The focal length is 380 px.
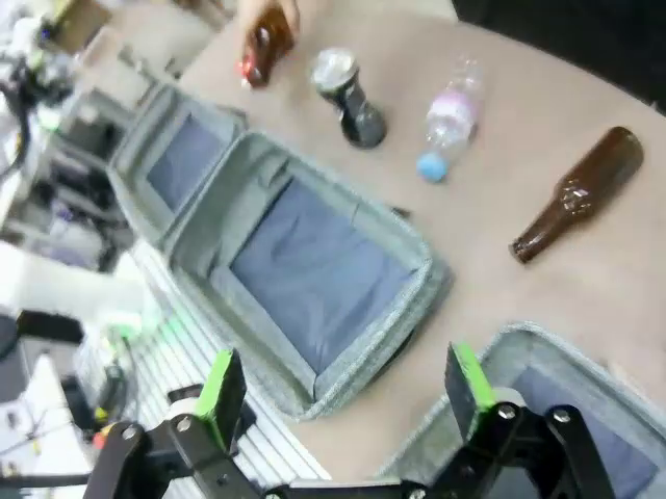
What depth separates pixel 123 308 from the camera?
739 mm

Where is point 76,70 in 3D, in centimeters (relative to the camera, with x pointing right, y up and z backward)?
(-146.0, 106.8, -160.6)

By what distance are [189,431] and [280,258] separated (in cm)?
39.8

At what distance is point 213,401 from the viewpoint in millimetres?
105

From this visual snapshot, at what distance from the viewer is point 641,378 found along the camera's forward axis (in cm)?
26.9

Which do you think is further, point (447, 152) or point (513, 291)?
point (447, 152)

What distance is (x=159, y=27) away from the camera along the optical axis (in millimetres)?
1844

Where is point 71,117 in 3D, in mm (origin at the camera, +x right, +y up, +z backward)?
(-1401, 748, -1581)

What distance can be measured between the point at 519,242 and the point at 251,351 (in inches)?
11.96

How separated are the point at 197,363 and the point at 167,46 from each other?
84.35 inches

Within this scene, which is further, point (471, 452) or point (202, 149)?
point (202, 149)

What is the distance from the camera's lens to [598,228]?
32.8cm

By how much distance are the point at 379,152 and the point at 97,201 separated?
7.331 ft

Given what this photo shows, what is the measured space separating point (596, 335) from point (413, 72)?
1.343 feet

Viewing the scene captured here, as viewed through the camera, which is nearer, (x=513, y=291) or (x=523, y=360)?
(x=523, y=360)

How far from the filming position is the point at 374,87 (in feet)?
1.657

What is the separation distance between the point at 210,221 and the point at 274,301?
137 millimetres

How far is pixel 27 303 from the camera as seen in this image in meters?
0.522

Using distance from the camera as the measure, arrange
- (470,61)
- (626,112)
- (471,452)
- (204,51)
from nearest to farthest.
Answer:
(471,452) < (626,112) < (470,61) < (204,51)

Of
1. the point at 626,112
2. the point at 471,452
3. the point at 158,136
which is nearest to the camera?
the point at 471,452

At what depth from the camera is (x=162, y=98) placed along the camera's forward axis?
2.087 feet

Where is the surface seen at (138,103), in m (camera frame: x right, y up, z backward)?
(-1.502, 1.193, -2.484)

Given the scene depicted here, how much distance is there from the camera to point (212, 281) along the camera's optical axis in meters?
0.509
